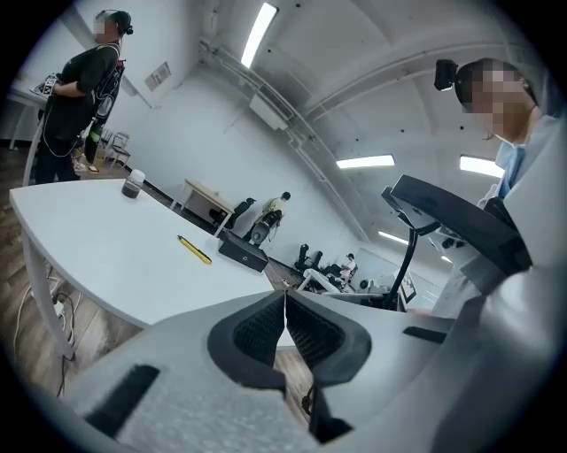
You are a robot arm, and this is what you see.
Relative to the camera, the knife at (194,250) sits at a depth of 44 cm.
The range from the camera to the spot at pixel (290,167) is 346 cm.
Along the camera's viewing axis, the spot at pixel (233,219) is 283 cm out.
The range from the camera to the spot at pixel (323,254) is 487 cm.
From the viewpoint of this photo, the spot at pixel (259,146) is 300 cm away.
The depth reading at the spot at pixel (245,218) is 337 cm.
